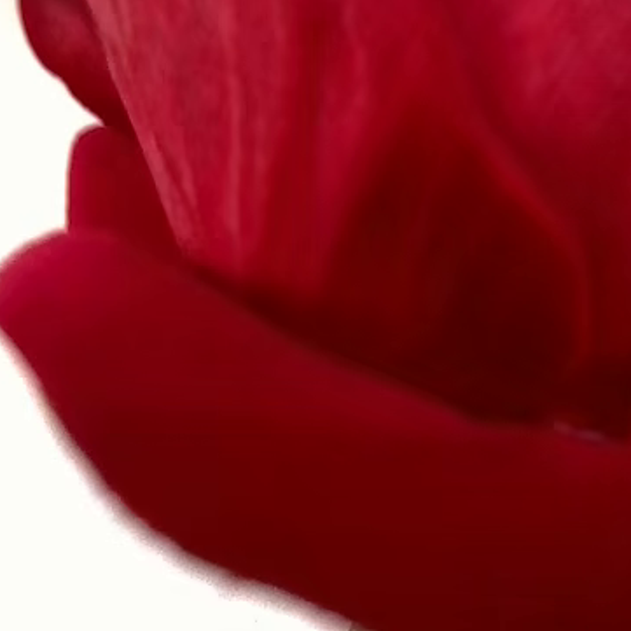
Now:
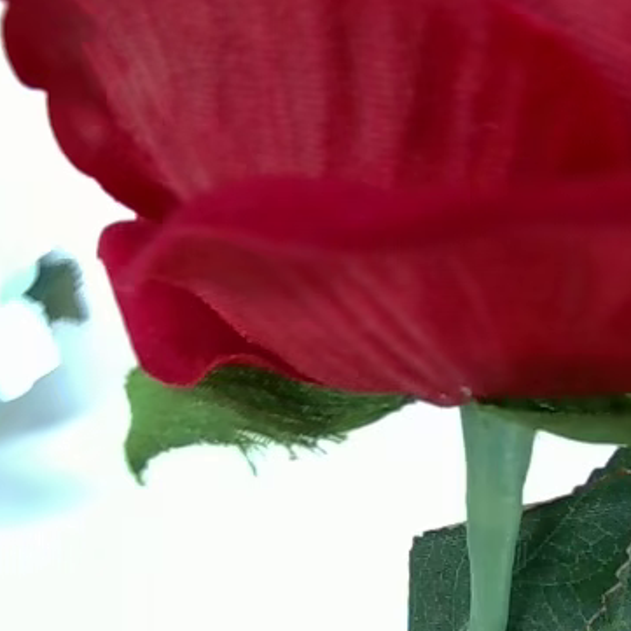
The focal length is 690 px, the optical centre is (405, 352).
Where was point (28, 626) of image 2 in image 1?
[20, 412]
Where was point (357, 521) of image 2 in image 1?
out of view
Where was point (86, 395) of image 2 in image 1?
out of view
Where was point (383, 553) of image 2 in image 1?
out of view
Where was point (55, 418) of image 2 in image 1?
out of view
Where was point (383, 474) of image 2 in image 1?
out of view
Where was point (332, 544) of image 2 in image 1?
out of view
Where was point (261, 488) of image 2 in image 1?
out of view
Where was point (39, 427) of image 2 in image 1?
out of view
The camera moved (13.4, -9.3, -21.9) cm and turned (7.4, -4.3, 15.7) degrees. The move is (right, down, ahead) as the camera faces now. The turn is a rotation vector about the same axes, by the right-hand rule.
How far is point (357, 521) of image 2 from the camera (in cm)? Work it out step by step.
Match in image 1: out of view, so can't triangulate
Depth by eye ≈ 29.8 cm
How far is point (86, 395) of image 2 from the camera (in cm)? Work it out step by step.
Match in image 1: out of view, so can't triangulate
Depth by eye ≈ 29.0 cm
